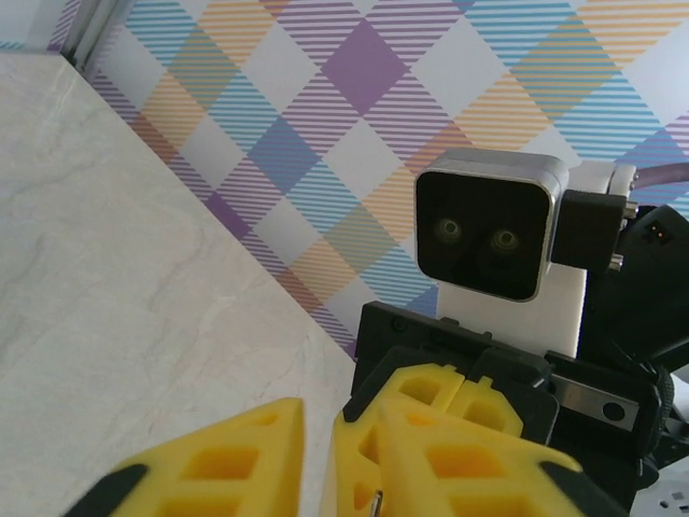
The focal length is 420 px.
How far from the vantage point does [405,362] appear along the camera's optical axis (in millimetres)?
136

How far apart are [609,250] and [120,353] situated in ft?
1.393

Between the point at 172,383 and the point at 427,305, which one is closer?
the point at 172,383

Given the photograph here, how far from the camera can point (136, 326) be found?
442 millimetres

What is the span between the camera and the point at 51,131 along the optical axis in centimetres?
51.4

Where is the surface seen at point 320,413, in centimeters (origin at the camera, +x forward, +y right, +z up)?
(55.7, -2.4, -20.2)

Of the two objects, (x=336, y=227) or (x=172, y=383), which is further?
(x=336, y=227)

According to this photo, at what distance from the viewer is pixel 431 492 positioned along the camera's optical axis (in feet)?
0.184

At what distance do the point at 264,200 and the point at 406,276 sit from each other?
0.261 m

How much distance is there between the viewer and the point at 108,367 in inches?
15.62

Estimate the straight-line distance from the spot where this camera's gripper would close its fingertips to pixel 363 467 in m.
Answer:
0.021

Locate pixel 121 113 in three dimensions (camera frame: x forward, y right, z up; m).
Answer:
(0.701, -0.364, 0.245)

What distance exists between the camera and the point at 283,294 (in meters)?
0.650

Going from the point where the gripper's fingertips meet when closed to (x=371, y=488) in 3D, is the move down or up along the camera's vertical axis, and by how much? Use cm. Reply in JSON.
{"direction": "down", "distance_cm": 1.9}

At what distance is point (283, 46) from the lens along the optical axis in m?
0.591

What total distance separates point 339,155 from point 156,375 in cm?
38.8

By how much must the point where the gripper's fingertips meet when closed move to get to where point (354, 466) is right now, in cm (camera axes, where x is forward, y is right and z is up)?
(1.2, 0.3, -1.6)

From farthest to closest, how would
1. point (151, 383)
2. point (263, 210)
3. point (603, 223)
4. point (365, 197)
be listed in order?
point (263, 210) > point (365, 197) > point (151, 383) > point (603, 223)

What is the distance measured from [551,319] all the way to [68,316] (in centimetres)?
41.7

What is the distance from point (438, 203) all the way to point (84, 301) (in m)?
0.405

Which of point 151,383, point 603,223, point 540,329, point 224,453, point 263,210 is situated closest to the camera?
point 224,453

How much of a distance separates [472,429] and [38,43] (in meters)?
0.775

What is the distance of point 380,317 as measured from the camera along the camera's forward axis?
6.53 inches

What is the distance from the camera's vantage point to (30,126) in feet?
1.627

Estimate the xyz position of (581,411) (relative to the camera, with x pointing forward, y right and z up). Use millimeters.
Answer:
(141, 82, -51)

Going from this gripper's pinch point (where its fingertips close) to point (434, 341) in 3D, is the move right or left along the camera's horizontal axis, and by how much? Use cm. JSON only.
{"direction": "right", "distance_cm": 3.4}

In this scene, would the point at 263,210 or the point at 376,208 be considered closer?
the point at 376,208
